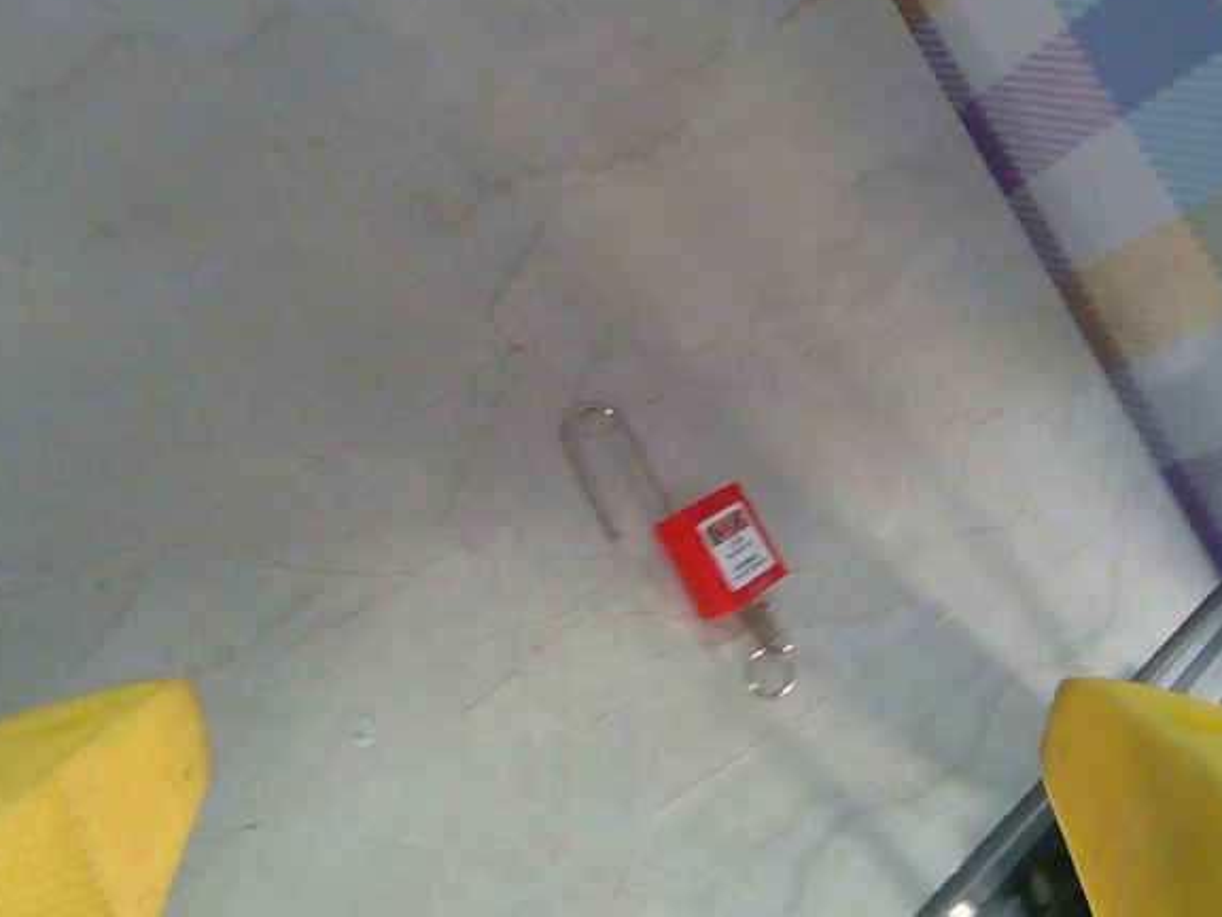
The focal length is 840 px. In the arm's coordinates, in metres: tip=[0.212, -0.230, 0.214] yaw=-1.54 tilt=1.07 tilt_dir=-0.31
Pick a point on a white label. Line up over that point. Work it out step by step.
White label: at (730, 535)
Going straight down, the gripper lands at: (263, 823)
Offset right in the image ≈ 0.156 m
Offset up in the image ≈ 0.111 m
Image right, in the arm's axes = (cos(yaw), sin(yaw)) = (cos(-1.54), sin(-1.54)) = (0.031, -1.000)
Image up, in the arm's axes = (-sin(yaw), cos(yaw)) = (1.000, 0.031)
Move = offset right * image right + offset up * image up = 0.156 * (0.031, -1.000) + 0.111 * (1.000, 0.031) = (0.116, -0.153) m
New position = tip + move = (0.212, -0.230) + (0.116, -0.153) = (0.328, -0.383) m
Length of the move = sqrt(0.116^2 + (-0.153)^2) = 0.192 m
Lined up before the move (within 0.02 m)? 0.192 >= 0.02, so no
